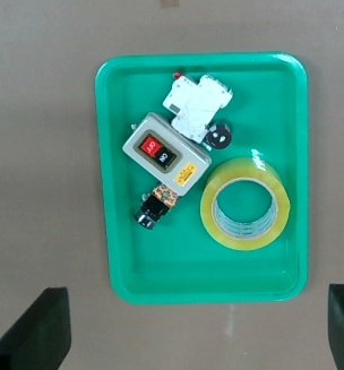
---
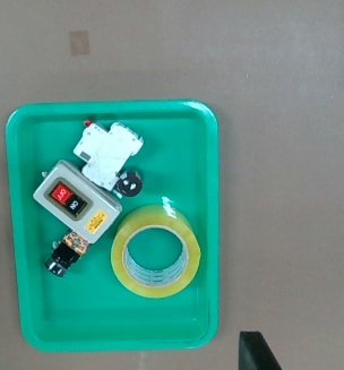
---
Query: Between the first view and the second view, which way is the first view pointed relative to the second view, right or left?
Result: left
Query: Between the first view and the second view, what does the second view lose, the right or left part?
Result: left
